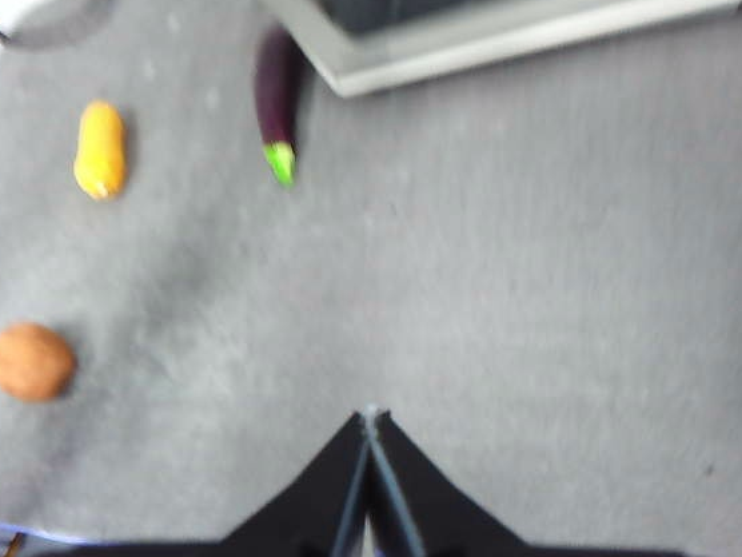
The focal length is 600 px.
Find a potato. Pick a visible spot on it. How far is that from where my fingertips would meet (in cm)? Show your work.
Where the fingertips would meet: at (374, 425), depth: about 13.4 cm
Potato: at (32, 359), depth: about 51.5 cm
Ahead = object depth - fingertip depth = 51.5 - 13.4 = 38.1 cm
Right of the fingertips: about -29.1 cm
Down from the fingertips: about 1.7 cm
Straight-line distance = sqrt(ahead^2 + right^2 + down^2) = sqrt(38.1^2 + (-29.1)^2 + 1.7^2) = 48.0 cm
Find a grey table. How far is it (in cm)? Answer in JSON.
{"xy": [538, 258], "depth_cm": 38.1}
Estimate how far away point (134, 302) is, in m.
0.555
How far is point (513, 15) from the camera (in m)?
0.399
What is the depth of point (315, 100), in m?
0.543
